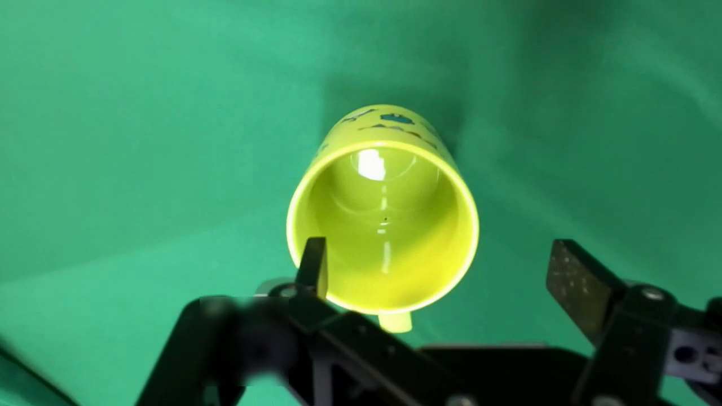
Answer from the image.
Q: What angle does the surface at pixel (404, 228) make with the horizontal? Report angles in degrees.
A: 85 degrees
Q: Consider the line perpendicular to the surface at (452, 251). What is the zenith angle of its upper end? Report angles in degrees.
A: 87 degrees
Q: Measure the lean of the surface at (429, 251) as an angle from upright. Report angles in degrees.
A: 1 degree
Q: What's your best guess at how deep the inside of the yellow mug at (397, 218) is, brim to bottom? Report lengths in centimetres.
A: 10 cm
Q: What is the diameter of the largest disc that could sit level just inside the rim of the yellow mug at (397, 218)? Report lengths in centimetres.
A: 8 cm
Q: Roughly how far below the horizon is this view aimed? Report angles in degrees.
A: 67 degrees
